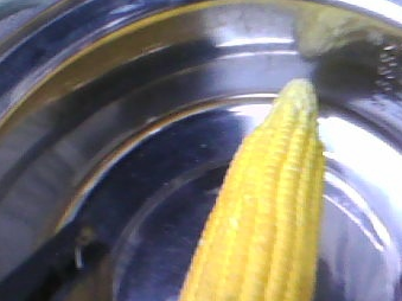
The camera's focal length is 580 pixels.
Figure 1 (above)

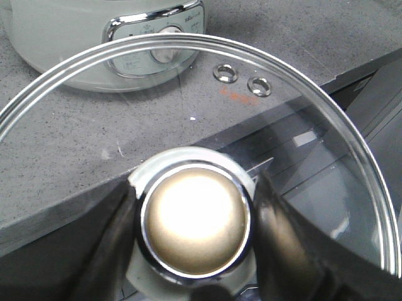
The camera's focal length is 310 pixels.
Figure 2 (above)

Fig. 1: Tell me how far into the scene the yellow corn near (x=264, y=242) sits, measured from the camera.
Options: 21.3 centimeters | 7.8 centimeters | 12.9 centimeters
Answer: 21.3 centimeters
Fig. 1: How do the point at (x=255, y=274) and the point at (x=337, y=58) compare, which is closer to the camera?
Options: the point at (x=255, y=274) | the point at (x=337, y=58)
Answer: the point at (x=255, y=274)
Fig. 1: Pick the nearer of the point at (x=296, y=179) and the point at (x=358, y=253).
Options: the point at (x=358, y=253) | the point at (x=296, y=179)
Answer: the point at (x=296, y=179)
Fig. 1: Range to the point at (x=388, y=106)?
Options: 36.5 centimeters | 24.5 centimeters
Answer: 24.5 centimeters
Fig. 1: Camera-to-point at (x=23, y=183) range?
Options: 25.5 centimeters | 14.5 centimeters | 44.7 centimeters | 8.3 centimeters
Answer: 25.5 centimeters
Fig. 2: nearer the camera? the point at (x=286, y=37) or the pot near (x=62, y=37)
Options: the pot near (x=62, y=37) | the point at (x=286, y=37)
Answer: the pot near (x=62, y=37)
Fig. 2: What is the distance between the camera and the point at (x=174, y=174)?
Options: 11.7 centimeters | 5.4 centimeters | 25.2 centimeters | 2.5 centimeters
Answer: 11.7 centimeters
